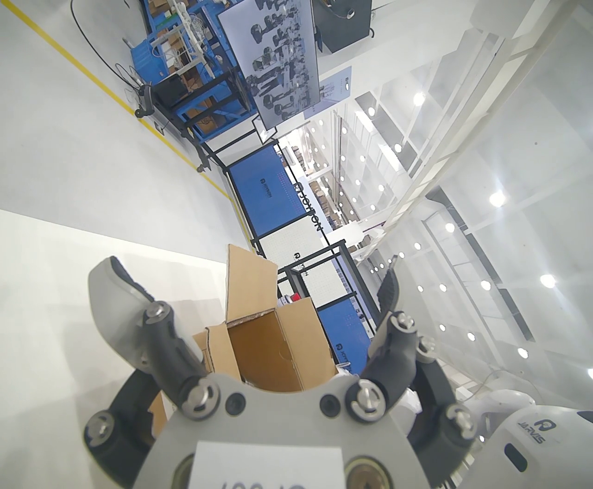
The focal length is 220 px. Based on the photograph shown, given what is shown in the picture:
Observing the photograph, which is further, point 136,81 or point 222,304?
point 136,81

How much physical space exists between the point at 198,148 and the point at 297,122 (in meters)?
1.96

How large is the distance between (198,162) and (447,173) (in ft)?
16.82

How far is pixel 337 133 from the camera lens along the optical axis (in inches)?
241.67

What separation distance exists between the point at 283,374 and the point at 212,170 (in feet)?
11.38

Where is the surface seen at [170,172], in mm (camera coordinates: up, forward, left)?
(737, 2126, 1100)

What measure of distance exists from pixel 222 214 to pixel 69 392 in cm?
293.2

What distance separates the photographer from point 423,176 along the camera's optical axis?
4820mm

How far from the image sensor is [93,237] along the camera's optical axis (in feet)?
1.13

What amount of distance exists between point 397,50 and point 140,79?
11.533ft

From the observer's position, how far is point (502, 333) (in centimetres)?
509.0

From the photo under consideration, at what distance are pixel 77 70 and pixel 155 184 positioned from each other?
91.8cm

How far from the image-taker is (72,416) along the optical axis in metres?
0.22

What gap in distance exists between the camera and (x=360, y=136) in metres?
5.95

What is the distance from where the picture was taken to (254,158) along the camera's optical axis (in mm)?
4219

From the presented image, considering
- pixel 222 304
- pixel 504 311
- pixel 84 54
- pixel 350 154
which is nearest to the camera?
pixel 222 304

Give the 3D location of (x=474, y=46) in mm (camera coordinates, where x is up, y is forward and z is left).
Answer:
(2941, 2862, -2765)

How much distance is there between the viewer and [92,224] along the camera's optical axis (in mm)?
1087

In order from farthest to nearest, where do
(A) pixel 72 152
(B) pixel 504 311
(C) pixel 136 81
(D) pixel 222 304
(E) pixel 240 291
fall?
(B) pixel 504 311
(C) pixel 136 81
(A) pixel 72 152
(D) pixel 222 304
(E) pixel 240 291

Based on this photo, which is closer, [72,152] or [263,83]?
[72,152]

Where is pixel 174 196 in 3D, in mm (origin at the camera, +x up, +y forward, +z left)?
(473, 2008, 996)

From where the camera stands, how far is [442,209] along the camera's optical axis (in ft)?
18.09

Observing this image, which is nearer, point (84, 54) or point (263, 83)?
point (84, 54)
